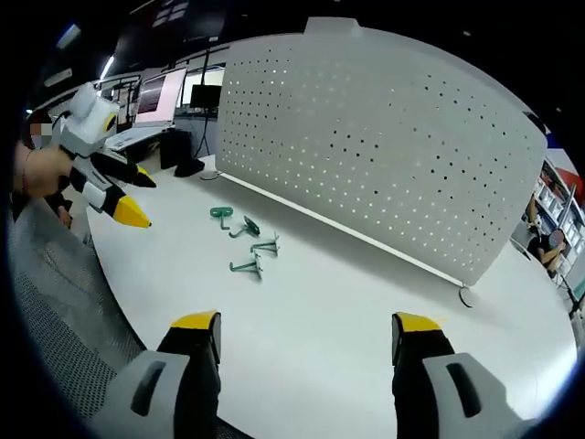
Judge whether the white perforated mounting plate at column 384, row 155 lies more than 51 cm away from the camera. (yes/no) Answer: No
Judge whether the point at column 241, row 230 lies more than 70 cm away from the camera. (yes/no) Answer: No
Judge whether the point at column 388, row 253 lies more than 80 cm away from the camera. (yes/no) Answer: No
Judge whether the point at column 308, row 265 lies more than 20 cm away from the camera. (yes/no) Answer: Yes
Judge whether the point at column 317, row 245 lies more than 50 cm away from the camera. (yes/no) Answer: No
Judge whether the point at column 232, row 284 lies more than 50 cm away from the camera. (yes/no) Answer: No
